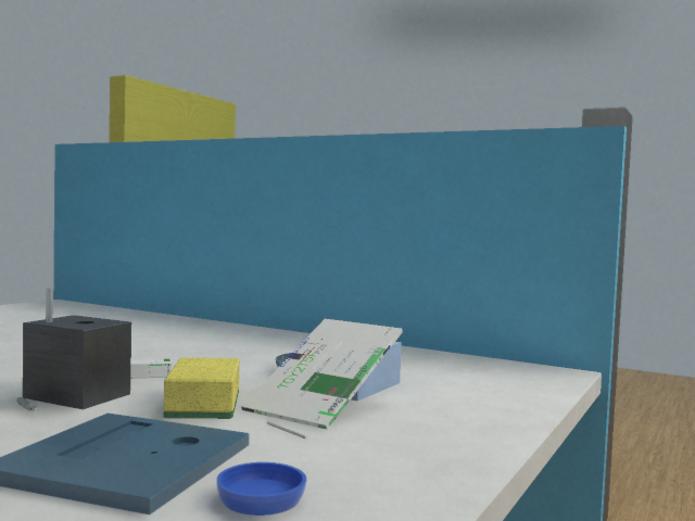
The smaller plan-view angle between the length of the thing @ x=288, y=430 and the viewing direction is 45 deg.
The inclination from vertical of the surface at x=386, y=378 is 0 deg.
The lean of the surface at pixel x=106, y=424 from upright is 89 deg.
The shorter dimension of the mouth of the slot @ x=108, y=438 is 23 millimetres.
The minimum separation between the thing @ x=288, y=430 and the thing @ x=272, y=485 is 101 millimetres.
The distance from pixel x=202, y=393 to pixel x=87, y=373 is 121 millimetres.
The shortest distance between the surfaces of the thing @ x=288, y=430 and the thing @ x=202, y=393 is 38 millimetres.
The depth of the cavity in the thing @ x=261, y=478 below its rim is 11 millimetres.
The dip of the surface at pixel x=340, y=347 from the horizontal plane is 26 deg.
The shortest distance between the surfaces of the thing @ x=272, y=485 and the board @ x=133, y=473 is 25 millimetres.
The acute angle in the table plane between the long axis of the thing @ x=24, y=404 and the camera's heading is 44 deg.
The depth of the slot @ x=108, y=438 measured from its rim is 3 millimetres.
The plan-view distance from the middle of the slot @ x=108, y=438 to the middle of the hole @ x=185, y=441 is 64 millimetres.
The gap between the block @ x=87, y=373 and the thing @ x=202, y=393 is 49 millimetres.
